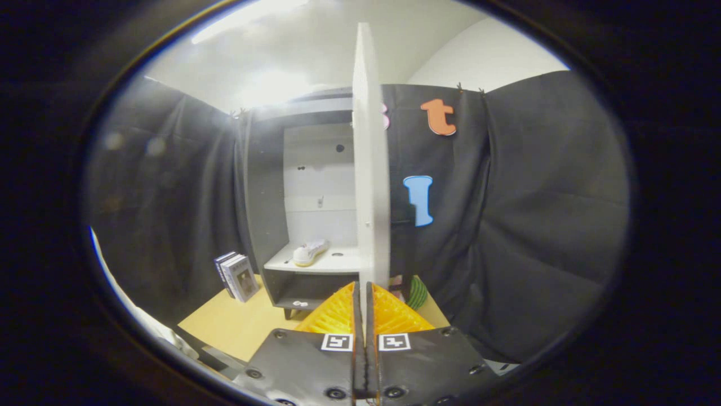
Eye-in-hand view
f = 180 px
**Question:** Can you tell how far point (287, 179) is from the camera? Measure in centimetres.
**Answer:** 75.5 centimetres

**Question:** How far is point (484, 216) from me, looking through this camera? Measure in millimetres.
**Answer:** 835 millimetres

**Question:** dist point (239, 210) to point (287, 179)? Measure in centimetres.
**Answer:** 55.0 centimetres

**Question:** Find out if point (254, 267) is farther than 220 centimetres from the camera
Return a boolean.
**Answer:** False

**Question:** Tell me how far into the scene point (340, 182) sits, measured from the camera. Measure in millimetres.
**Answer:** 776 millimetres

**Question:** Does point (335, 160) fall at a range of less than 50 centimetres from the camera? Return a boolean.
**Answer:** False

